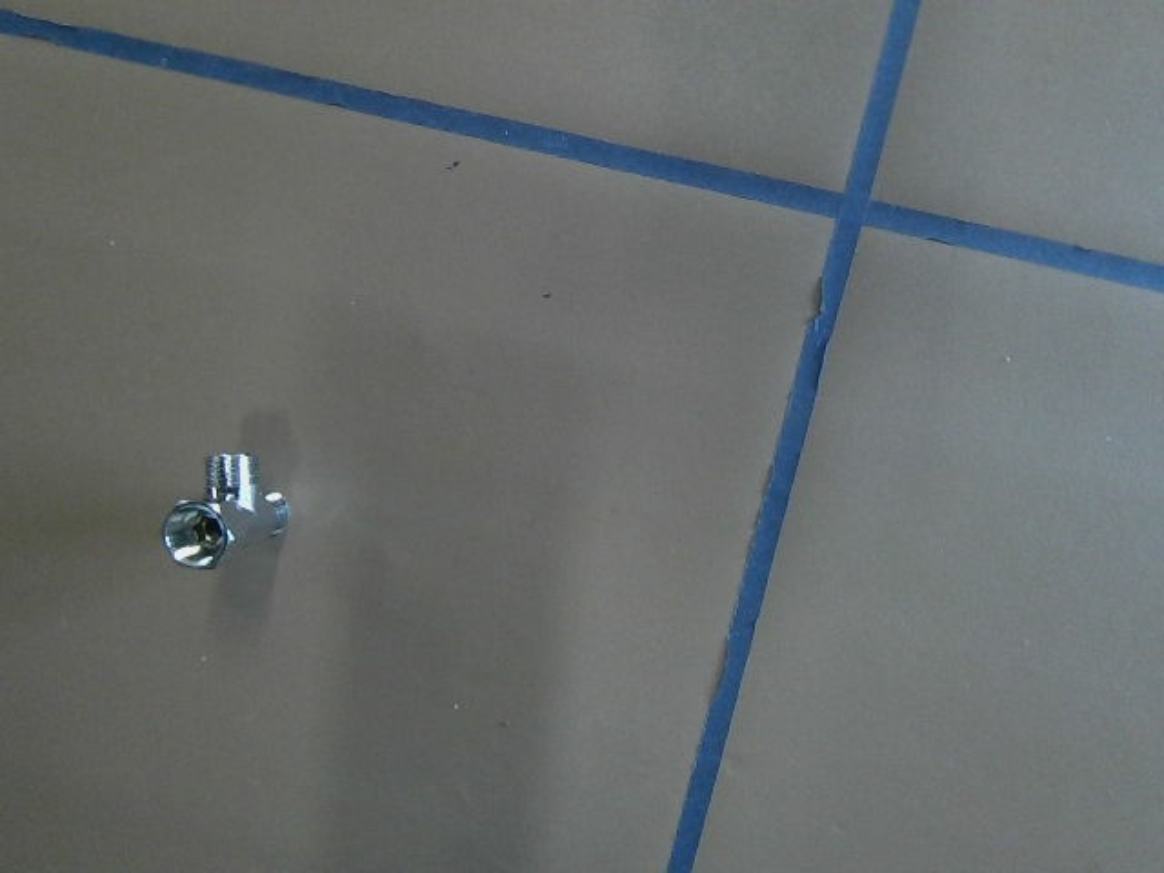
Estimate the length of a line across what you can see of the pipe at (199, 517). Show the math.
True span: about 4.1 cm
Endpoints: (162, 537), (259, 487)
Span in pixels = sqrt((259 - 162)^2 + (537 - 487)^2) = 109 px
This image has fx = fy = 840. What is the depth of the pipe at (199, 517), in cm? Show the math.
Depth = focal length * true span / span in pixels = 840 * 4.1 / 109 = 31.6 cm
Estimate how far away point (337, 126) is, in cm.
34.5
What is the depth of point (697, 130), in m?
0.335
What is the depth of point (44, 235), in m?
0.355
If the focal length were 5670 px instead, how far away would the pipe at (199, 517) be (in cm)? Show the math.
Depth = focal length * true span / span in pixels = 5670 * 4.1 / 109 = 213.3 cm
